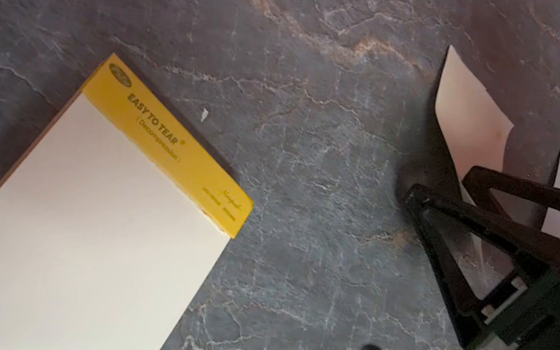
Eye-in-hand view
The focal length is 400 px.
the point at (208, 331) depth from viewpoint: 7.9in.
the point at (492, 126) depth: 13.4in.
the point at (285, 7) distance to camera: 8.6in.
